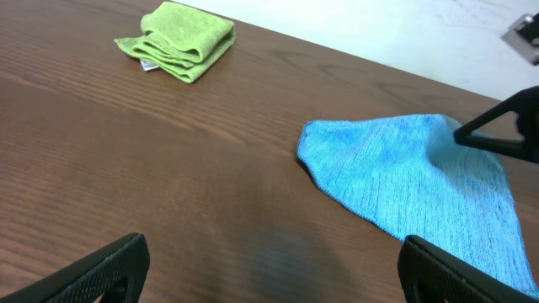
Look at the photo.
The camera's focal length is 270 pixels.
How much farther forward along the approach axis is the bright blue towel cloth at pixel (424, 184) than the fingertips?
Approximately 8.6in
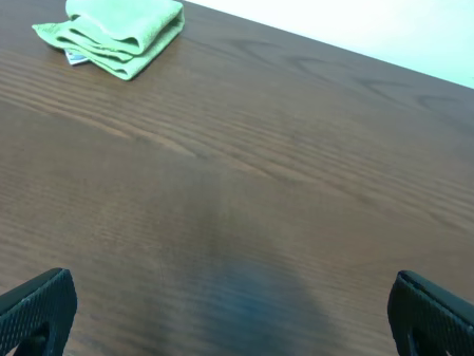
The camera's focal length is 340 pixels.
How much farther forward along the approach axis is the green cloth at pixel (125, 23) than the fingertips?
Approximately 13.8in
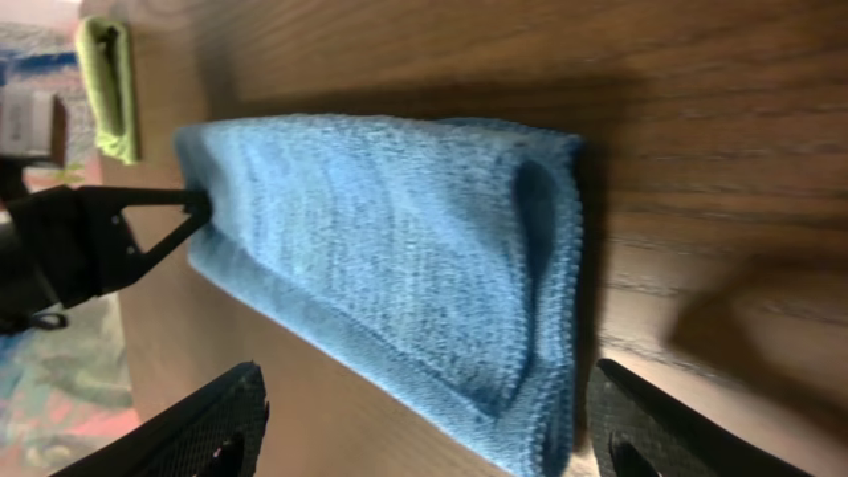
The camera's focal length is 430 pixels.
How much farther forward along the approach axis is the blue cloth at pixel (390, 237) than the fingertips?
Approximately 2.8in
